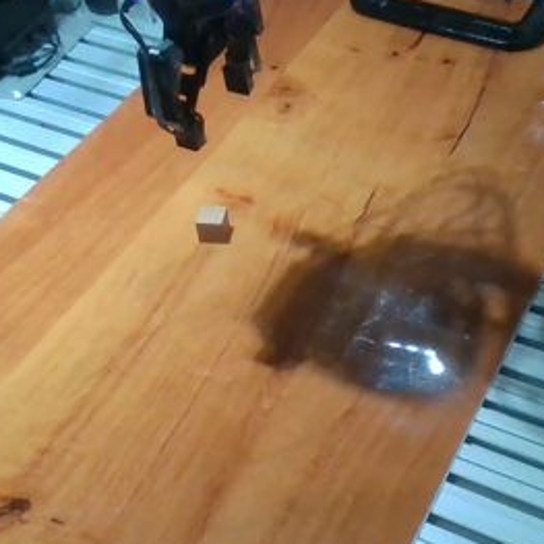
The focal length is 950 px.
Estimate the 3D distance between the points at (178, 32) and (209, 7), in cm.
3.3
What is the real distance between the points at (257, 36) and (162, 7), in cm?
12.7
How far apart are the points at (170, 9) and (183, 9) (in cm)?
1.0
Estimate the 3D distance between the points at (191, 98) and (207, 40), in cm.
4.8
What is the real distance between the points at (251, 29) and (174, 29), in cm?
11.2
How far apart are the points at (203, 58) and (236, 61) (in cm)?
8.4
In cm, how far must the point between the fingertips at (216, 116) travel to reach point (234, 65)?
5.0
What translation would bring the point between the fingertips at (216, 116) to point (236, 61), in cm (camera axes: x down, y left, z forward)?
-5.0, -1.8, 0.0
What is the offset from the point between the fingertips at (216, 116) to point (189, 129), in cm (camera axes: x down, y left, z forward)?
2.0, 1.7, -4.6
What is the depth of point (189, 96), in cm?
77.6
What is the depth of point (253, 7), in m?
0.821
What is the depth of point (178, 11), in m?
0.729
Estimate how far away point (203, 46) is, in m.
0.765
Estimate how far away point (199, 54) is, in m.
0.767
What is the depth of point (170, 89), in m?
0.749
